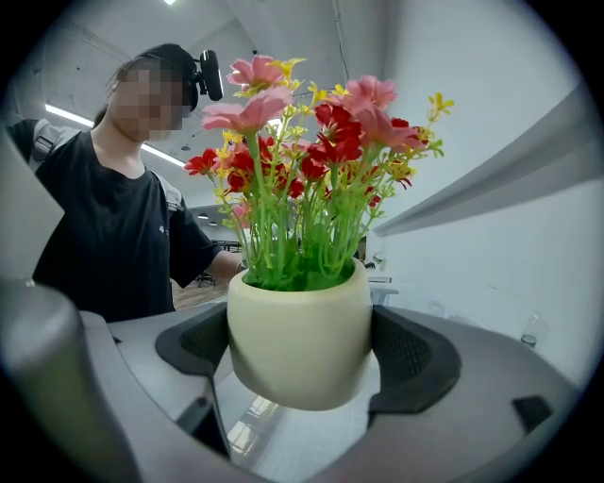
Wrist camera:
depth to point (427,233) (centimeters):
95.0
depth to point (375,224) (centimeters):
230.4
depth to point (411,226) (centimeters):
125.2
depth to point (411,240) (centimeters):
126.4
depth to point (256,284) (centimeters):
9.9
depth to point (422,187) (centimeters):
81.7
